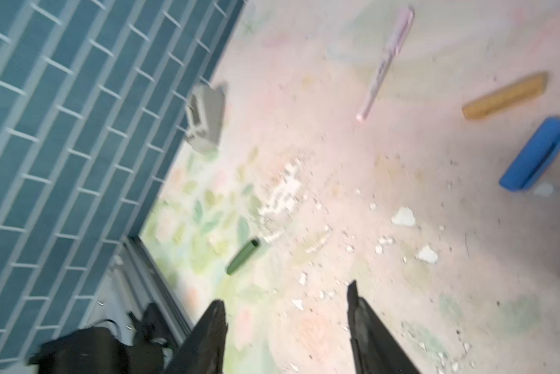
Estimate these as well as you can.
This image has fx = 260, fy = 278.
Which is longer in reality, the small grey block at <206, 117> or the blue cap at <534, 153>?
The small grey block
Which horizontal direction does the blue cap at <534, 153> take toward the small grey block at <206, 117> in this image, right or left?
Left
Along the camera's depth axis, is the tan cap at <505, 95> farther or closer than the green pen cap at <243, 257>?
Closer
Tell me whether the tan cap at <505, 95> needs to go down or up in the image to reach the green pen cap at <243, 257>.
Down
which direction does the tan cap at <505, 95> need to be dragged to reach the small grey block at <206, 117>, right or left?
Left
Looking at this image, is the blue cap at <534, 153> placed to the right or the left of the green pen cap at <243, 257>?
Right
